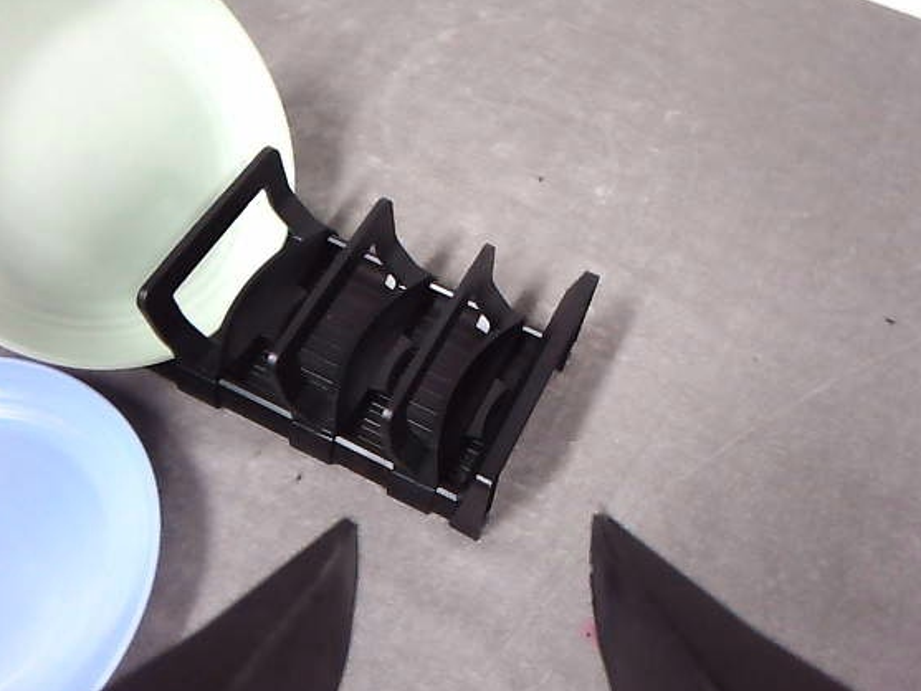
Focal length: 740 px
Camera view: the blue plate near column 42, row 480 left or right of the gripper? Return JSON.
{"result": "left"}
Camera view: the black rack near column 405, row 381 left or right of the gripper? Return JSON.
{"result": "left"}
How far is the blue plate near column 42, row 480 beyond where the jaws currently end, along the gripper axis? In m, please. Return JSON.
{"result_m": 0.207}
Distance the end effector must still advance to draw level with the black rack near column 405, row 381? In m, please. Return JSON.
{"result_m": 0.189}
